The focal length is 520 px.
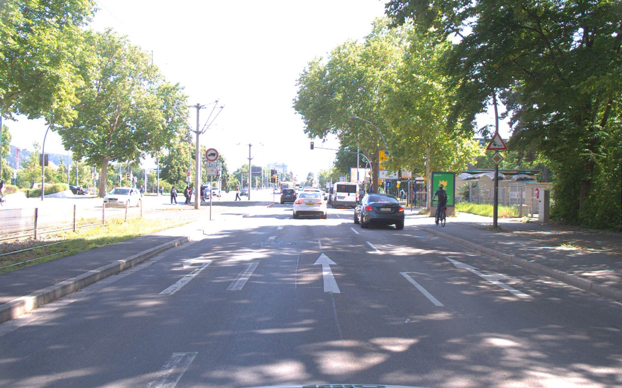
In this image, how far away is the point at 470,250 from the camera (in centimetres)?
1434

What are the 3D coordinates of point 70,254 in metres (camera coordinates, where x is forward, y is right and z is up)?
(11.48, -5.39, -1.33)

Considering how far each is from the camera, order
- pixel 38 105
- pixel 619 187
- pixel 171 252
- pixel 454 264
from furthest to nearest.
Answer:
pixel 38 105 > pixel 619 187 > pixel 171 252 > pixel 454 264

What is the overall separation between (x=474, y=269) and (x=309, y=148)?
57061 millimetres

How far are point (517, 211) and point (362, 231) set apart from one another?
14.2 meters

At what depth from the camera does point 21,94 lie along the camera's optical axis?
3245 cm

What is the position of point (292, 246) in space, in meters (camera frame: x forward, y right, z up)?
(13.94, -0.63, -1.41)

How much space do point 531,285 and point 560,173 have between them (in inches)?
696

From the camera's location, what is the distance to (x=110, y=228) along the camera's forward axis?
63.0 ft

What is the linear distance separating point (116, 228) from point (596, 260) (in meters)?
15.6

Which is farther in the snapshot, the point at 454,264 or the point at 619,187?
the point at 619,187

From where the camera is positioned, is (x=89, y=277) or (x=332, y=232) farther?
(x=332, y=232)

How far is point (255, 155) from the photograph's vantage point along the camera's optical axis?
232 feet

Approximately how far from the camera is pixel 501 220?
26.1 meters

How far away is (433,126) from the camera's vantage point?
3089 cm

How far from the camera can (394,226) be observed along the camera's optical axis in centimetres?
2262

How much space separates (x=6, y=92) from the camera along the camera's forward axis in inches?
1176

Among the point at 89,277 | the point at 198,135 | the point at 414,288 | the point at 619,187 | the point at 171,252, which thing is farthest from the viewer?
the point at 198,135

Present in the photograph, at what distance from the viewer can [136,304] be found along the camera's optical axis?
6944 millimetres

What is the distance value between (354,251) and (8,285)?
24.9ft

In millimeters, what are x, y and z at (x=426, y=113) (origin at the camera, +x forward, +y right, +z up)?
(31787, 6712, 4518)

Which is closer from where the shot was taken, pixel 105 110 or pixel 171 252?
pixel 171 252

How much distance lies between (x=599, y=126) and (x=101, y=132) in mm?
50057
